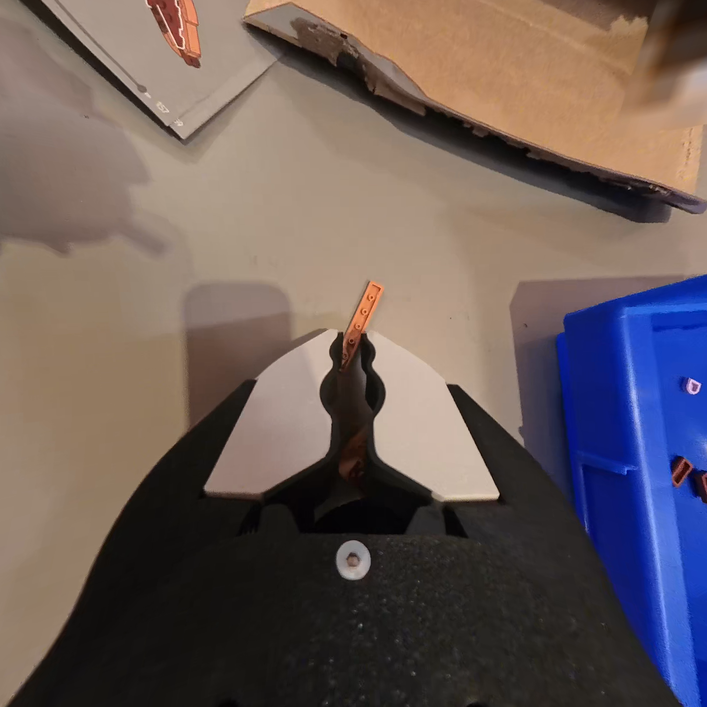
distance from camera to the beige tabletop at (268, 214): 14 centimetres.
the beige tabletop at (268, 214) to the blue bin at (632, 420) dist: 17 centimetres.
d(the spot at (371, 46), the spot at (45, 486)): 26 centimetres.
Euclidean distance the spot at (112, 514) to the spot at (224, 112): 19 centimetres.
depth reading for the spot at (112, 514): 13 centimetres.
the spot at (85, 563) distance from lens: 13 centimetres.
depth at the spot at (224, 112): 14 centimetres.
